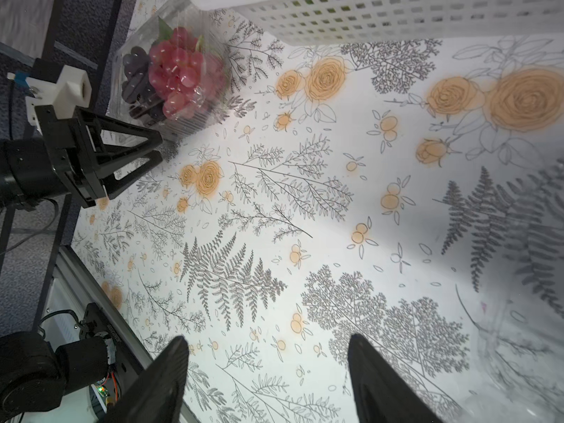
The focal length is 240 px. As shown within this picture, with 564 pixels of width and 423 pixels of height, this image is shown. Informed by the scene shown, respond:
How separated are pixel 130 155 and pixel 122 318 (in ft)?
0.89

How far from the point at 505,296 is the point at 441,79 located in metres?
0.15

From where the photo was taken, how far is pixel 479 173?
0.17 metres

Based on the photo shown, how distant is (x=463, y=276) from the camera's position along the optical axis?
17.1 centimetres

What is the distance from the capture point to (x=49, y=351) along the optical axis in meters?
0.29

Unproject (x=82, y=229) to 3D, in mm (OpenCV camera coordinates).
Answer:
(-415, 35, 461)

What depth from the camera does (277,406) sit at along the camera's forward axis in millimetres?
222

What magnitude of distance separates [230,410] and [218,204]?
210 millimetres

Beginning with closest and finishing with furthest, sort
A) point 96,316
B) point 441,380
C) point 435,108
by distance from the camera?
1. point 441,380
2. point 435,108
3. point 96,316

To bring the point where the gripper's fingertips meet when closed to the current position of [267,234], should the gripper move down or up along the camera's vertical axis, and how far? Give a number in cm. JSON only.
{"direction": "up", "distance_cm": 2.8}

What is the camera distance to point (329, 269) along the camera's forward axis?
21.4 centimetres

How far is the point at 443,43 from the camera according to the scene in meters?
0.19

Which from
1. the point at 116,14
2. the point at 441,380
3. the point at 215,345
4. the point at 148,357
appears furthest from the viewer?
the point at 116,14

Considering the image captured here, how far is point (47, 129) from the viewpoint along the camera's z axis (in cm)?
20.0

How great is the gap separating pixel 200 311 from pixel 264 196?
0.15 meters

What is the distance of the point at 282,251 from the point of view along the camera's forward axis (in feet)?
0.78

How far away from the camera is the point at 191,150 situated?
32.3 cm

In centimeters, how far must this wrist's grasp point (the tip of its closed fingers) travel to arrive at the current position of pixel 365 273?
12.9

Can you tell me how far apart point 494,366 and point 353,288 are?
0.09m

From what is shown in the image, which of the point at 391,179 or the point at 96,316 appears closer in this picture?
the point at 391,179

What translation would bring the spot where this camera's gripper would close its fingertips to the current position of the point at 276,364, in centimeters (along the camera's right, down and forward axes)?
(0.0, 8.6, 13.3)

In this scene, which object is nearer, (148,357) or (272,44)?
(272,44)

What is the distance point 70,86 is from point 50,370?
0.32 m

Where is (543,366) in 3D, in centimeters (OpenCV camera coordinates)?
(15.2, 8.4, 14.9)

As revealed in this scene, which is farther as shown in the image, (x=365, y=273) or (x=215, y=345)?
(x=215, y=345)

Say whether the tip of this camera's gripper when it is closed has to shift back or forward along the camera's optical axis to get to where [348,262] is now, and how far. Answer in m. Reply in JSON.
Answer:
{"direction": "forward", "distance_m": 0.112}

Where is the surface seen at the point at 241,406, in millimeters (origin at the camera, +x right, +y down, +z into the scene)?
(-42, 187, 240)
